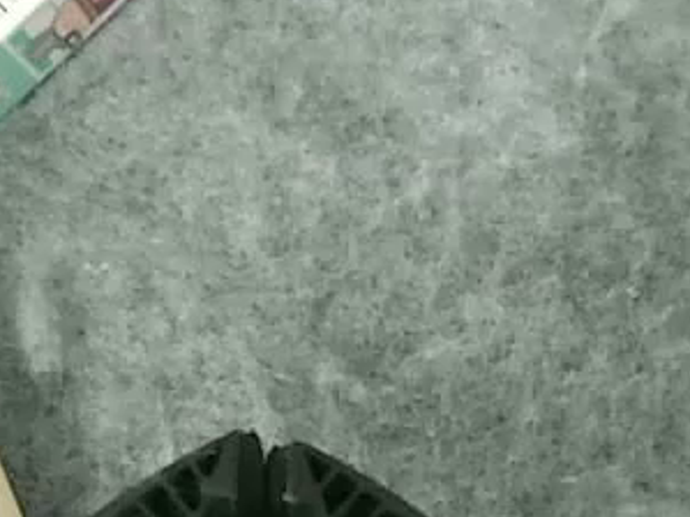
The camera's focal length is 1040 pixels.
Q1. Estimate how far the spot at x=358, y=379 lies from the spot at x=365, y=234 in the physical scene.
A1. 2.0 cm

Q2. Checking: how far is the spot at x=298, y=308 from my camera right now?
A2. 13.9 cm

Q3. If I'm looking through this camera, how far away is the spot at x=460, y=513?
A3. 13.3 cm

